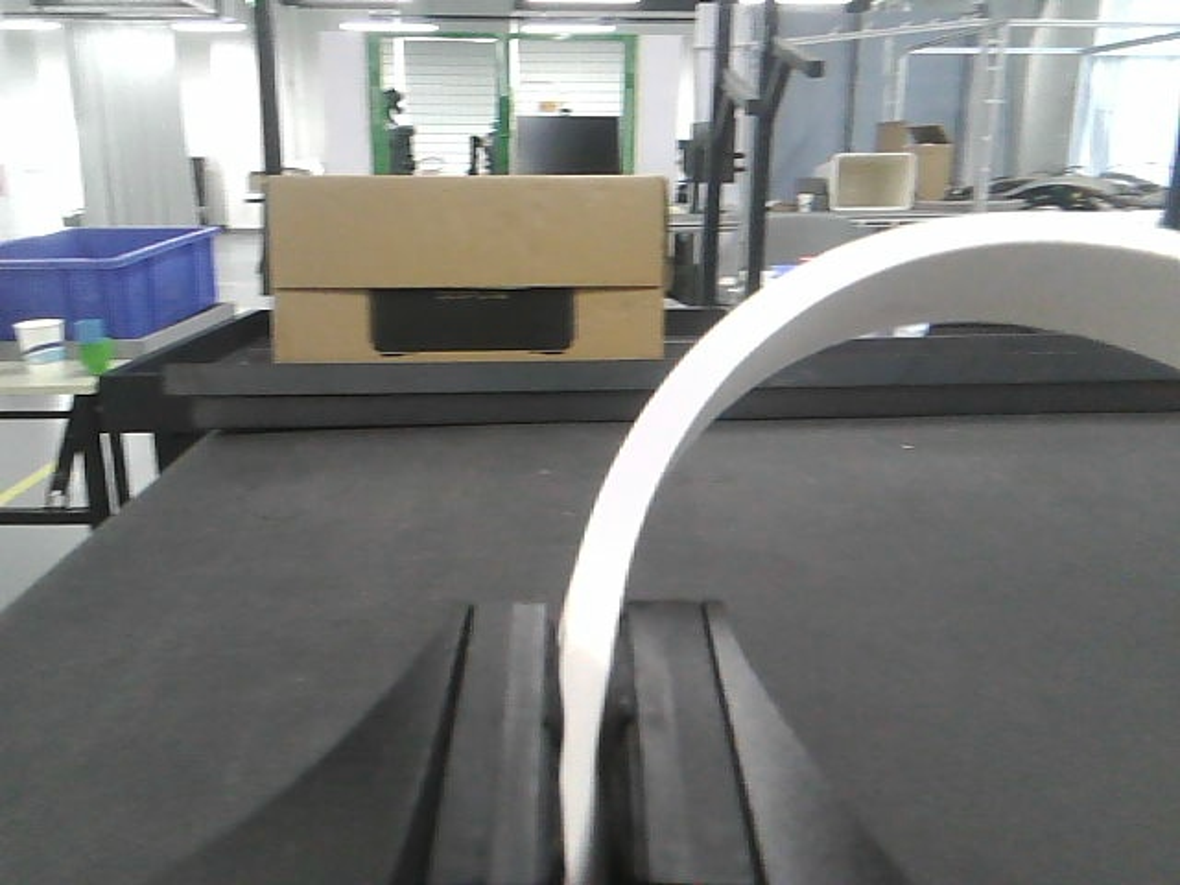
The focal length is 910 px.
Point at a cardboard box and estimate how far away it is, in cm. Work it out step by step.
Position in the image: (395, 268)
Opposite edges: (272, 270), (664, 267)
Apparent span = sqrt((664 - 272)^2 + (270 - 267)^2) = 392 px
Real span ≈ 44.3 cm
Distance = focal length * real span / apparent span = 910 * 44.3 / 392 = 102.8 cm
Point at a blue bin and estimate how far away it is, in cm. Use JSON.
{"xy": [129, 277], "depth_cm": 154.9}
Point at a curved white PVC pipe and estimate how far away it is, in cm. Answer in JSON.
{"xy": [1096, 277], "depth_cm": 15.0}
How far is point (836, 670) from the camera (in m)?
0.56
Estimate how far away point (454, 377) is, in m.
1.02
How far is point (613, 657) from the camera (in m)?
0.09
